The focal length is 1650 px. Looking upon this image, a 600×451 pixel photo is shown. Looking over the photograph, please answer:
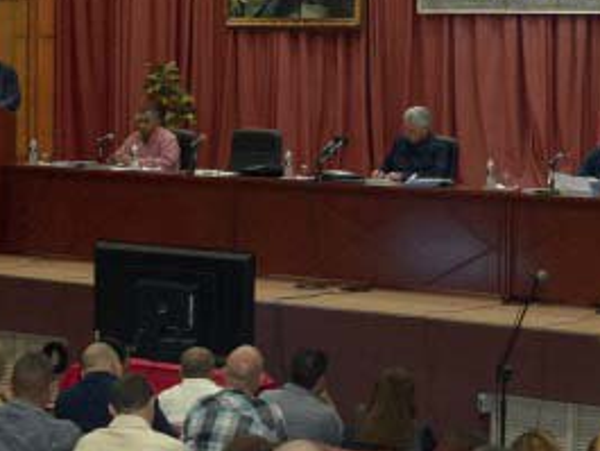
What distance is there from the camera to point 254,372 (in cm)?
633

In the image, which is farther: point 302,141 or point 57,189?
point 302,141

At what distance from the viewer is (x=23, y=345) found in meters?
10.0

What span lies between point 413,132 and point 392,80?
3.75 meters

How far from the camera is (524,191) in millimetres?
9180

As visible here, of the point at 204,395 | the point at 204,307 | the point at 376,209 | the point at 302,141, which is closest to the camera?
the point at 204,395

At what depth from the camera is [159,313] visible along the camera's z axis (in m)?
8.30

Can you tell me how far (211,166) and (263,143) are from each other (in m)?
4.09

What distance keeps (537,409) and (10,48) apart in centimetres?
842

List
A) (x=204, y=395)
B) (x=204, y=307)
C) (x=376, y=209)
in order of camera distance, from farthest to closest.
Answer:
(x=376, y=209) → (x=204, y=307) → (x=204, y=395)

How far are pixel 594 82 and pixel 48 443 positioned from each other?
8287mm

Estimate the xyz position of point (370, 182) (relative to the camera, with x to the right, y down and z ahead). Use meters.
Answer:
(0.41, -0.25, 9.62)

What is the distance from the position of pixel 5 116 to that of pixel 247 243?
2102 mm

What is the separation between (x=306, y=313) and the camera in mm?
9032

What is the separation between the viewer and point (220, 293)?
8.05m

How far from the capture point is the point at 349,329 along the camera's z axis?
8883 millimetres

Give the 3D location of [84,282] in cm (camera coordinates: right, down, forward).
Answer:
(-125, 33, 980)

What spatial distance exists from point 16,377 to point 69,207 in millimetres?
4963

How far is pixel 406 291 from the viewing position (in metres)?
9.54

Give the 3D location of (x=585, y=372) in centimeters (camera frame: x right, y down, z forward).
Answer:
(143, 74, 825)

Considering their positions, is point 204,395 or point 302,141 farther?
point 302,141

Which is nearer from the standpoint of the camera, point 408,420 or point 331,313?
point 408,420

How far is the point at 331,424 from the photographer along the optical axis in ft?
21.1
